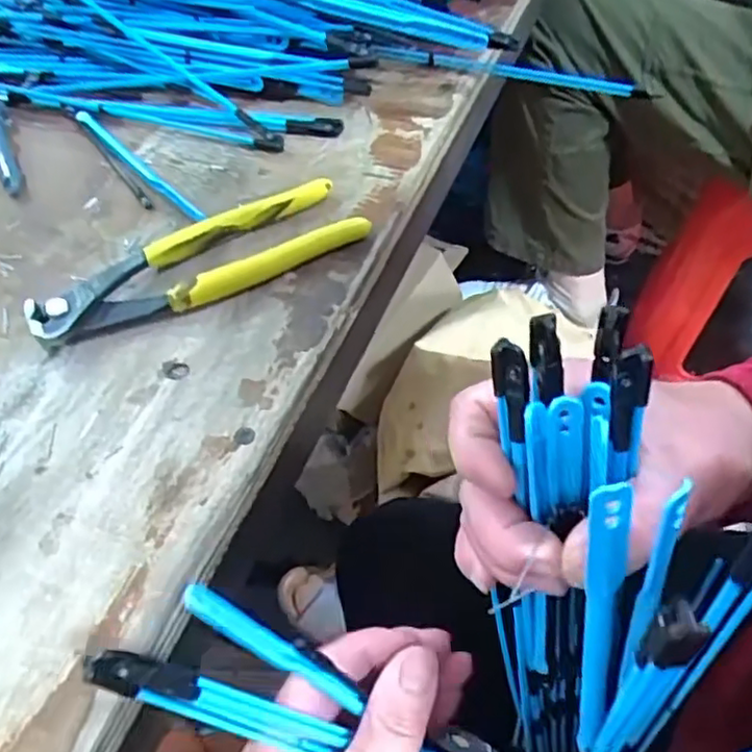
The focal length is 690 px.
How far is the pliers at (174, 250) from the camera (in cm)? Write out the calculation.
Edges: (41, 343), (359, 216)
Actual size across the view ≈ 17.0 cm
Size in the image = √((359 - 41)² + (343 - 216)²) = 342 px
Depth = focal length · actual size / size in the image = 690 · 17.0 / 342 = 34.3 cm
